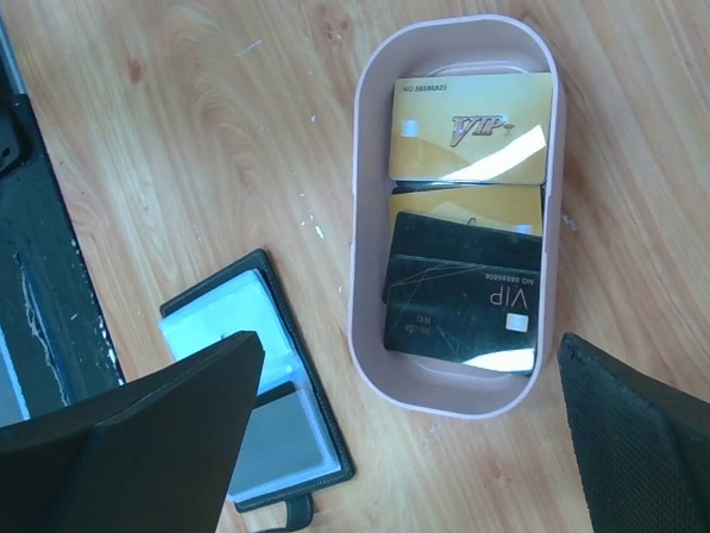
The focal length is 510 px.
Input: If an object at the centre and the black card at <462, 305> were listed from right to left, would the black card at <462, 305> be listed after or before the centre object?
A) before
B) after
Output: A
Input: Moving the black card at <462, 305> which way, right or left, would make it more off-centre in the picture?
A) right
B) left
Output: A
